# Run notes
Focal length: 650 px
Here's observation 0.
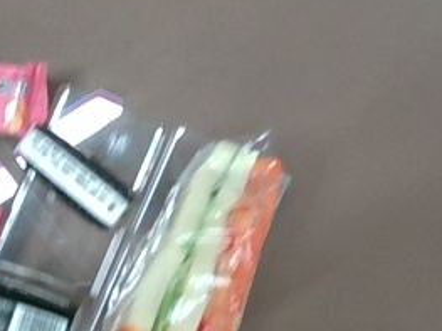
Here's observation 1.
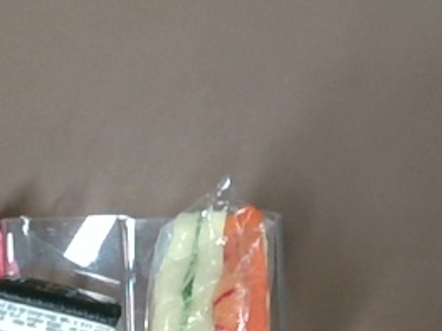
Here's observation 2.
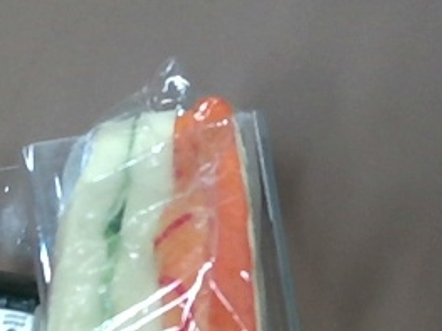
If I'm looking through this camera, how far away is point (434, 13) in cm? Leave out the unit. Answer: 35.4
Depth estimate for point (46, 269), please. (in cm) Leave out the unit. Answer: 16.8
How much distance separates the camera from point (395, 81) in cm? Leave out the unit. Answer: 35.2
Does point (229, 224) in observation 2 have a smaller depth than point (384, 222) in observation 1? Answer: yes
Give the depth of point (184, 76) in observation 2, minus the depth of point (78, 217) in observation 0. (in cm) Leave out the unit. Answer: -15.9
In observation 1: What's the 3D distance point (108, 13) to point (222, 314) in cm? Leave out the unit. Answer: 28.4
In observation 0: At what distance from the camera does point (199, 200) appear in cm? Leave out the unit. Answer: 33.7
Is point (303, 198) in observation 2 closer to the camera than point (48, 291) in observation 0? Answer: yes
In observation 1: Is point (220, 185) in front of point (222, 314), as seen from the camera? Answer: no
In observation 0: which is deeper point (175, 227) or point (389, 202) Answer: point (389, 202)
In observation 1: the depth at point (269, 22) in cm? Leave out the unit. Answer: 47.1
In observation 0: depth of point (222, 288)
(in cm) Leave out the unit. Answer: 30.2
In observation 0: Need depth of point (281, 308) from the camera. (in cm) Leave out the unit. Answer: 53.4
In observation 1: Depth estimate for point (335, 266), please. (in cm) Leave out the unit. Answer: 46.0
